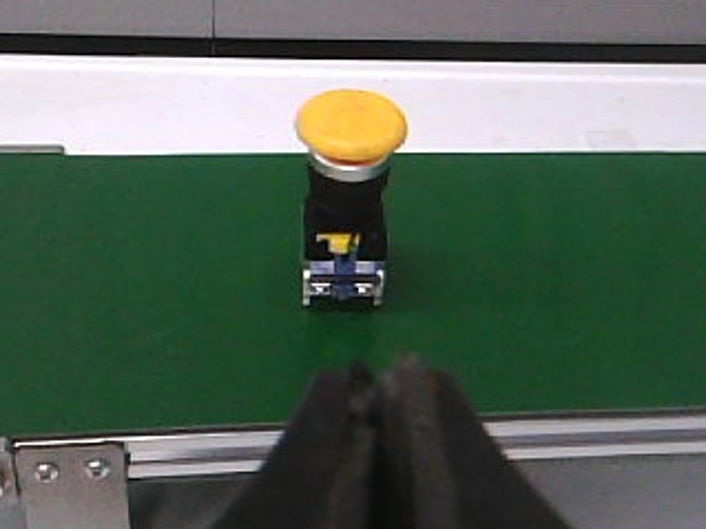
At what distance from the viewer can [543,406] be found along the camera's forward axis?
36.9cm

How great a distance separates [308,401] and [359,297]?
0.936ft

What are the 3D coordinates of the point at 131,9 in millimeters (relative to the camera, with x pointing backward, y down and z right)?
(-632, -149, -130)

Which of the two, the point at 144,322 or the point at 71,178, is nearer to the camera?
the point at 144,322

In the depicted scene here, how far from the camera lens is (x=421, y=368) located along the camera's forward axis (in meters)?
0.12

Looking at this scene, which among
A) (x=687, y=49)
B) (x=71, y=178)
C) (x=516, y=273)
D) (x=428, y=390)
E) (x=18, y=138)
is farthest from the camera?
(x=687, y=49)

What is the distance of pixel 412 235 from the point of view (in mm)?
432

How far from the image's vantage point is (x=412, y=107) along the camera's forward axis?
62.5cm

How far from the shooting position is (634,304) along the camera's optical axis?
410 millimetres

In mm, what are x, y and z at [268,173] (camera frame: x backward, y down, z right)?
(-457, -38, -36)

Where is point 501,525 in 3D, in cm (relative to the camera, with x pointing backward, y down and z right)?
(-8.5, 2.0, 1.1)

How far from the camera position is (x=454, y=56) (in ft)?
2.20

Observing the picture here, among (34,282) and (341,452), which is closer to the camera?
(341,452)

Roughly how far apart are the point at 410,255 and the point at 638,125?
0.860 ft

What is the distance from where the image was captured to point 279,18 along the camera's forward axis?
64.4 centimetres

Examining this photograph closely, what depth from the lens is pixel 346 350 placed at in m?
0.38

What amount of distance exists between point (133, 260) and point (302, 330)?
0.07 metres

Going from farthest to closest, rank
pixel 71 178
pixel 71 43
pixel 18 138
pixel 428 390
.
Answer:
pixel 71 43 > pixel 18 138 > pixel 71 178 > pixel 428 390

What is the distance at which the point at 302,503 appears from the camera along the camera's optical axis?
3.53 inches

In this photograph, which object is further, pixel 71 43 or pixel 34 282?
pixel 71 43

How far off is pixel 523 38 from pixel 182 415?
400 mm

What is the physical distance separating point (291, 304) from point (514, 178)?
125mm

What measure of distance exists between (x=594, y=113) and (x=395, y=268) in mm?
267
